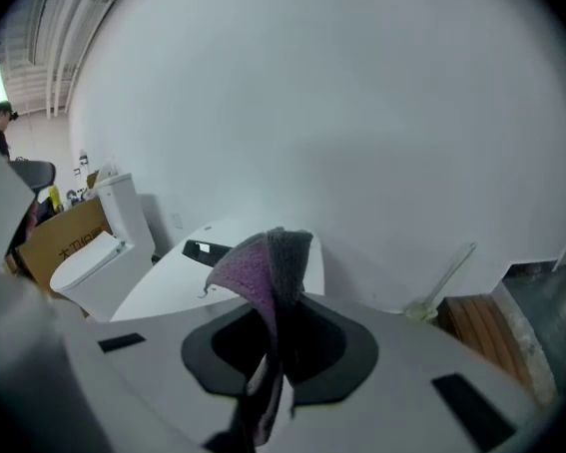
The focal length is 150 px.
Is it the point at (173,108) or the point at (150,150) that's farther from the camera?
[a] the point at (150,150)
[b] the point at (173,108)
a
From where this photo was taken, how far away is the point at (416,184)?
[a] 193 millimetres
[b] 82 millimetres
[c] 126 millimetres
[d] 297 millimetres
d
Give me the range from the camera to the point at (353,232).
[a] 412 millimetres
[b] 218 millimetres
a
Find the depth of the point at (402,285).
[a] 444 millimetres
[b] 806 millimetres
a
